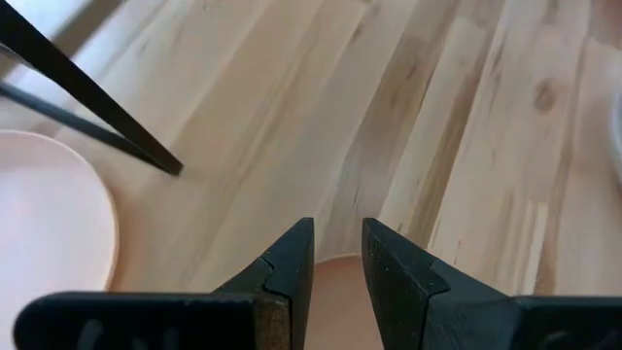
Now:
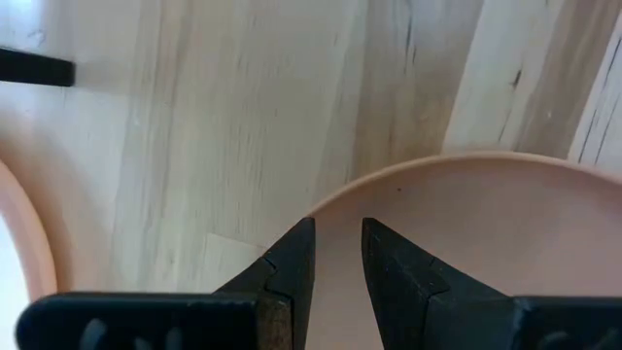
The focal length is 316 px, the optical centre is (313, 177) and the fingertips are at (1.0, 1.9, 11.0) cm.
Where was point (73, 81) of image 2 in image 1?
[178, 174]
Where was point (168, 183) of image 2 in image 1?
[212, 244]
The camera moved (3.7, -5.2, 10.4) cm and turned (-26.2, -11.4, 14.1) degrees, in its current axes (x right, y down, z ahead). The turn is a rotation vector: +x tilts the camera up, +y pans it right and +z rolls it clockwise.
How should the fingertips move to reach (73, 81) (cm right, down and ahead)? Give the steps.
Match in image 1: (178, 174)
Lens distortion: small
Corrected for the turn = (178, 174) rotated by (26.2, 11.4, -14.1) degrees = (224, 53)
Shift in x = 224 − 73 = 151 px
Pixels from centre = 224 − 313 = -89 px
Depth = (focal length × move right − pixels from centre × move ahead) ÷ shift = (316 × 3.7 − (-89) × 10.4) ÷ 151 = (1169.2 − (-925.6)) ÷ 151 = 2094.8 ÷ 151 = 13.9 cm
Right of the camera ≈ -10.7 cm
Down from the camera ≈ -4.3 cm
Offset = (right, down, depth) − fingertips = (-10.7, -4.3, 13.9) − (1.0, 1.9, 11.0) = (-11.7, -6.2, 2.9) cm
If I closed now, would that point be between the fingertips? no
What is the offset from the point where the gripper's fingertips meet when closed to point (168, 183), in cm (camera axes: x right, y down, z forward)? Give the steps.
Match in image 1: (212, 244)
Lens distortion: small
Corrected for the turn = (212, 244) rotated by (26.2, 11.4, -14.1) degrees = (279, 112)
Shift in x = 279 − 168 = 111 px
Pixels from centre = 279 − 313 = -34 px
Depth = (focal length × move right − pixels from centre × move ahead) ÷ shift = (316 × 3.7 − (-34) × 10.4) ÷ 111 = (1169.2 − (-353.6)) ÷ 111 = 1522.8 ÷ 111 = 13.7 cm
Right of the camera = (x − centre x) × depth ÷ focal length = (168 − 313) × 13.7 ÷ 316 = -6.3 cm
Down from the camera = (y − centre y) × depth ÷ focal length = (183 − 177) × 13.7 ÷ 316 = 0.3 cm
Offset = (right, down, depth) − fingertips = (-6.3, 0.3, 13.7) − (1.0, 1.9, 11.0) = (-7.3, -1.6, 2.7) cm
If I closed now, would that point be between the fingertips? no
